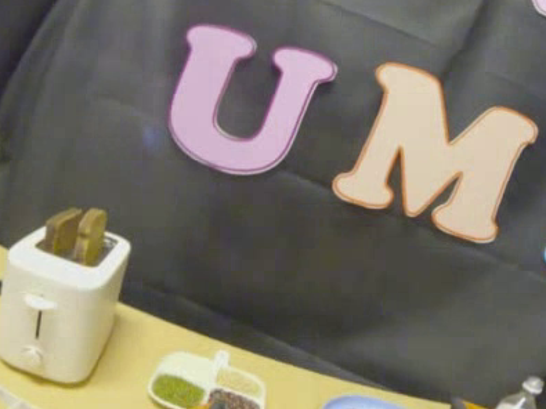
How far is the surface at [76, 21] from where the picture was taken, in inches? 35.1
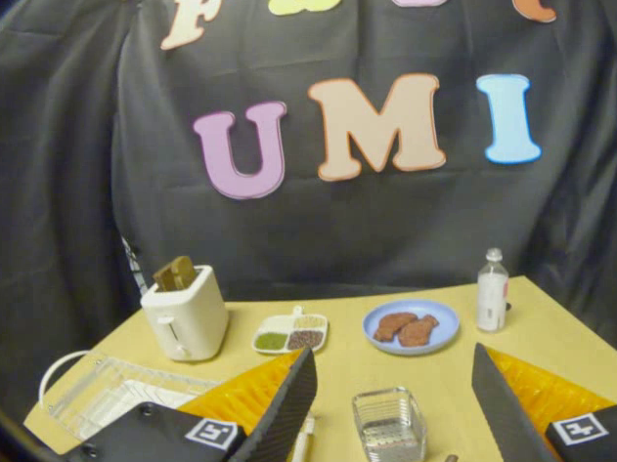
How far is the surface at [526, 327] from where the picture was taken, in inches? 19.5
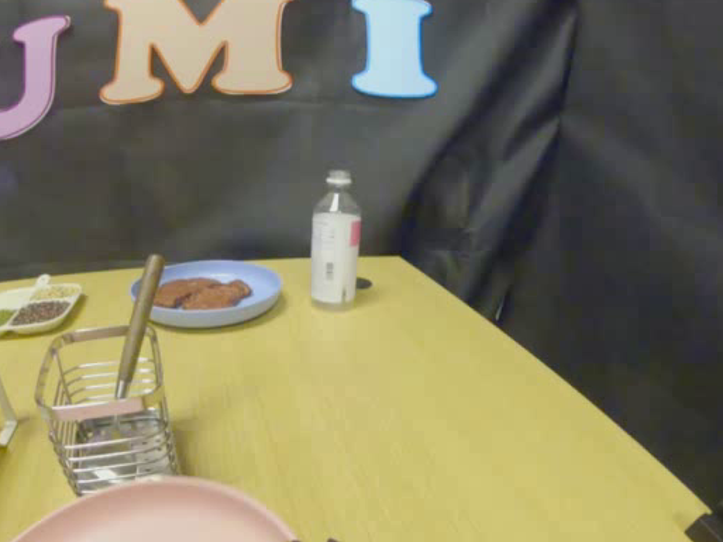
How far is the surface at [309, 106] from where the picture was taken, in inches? 32.7
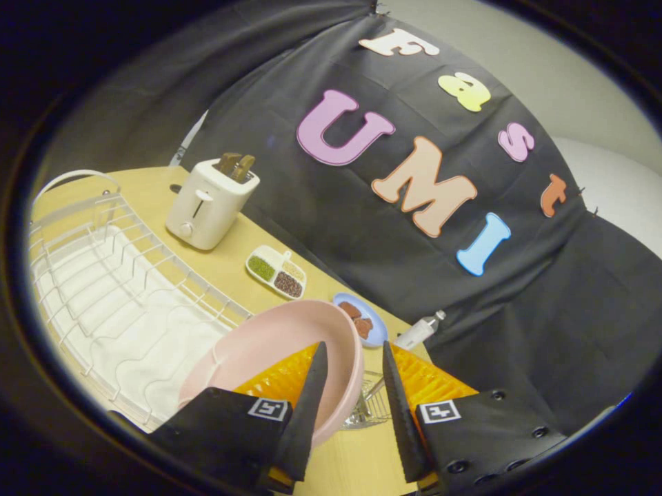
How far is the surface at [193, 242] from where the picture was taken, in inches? 17.0
